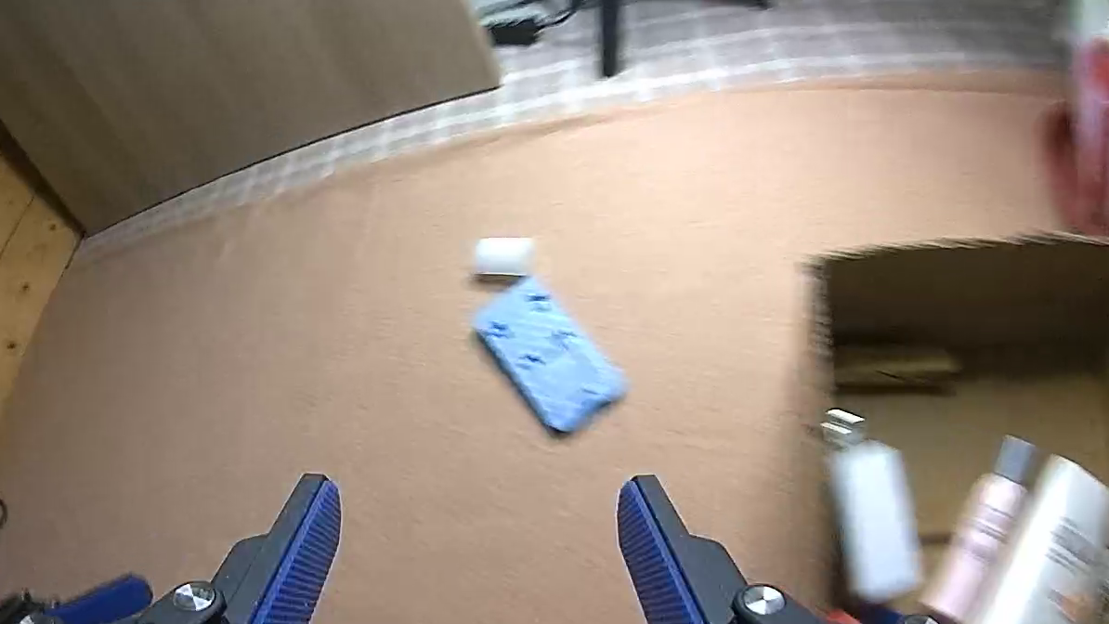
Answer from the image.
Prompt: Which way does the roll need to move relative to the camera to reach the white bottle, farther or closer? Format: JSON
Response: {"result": "closer"}

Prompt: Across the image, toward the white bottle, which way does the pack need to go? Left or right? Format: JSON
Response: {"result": "right"}

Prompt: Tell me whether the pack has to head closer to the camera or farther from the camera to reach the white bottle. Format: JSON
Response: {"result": "closer"}

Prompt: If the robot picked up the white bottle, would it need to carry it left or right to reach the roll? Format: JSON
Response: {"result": "left"}

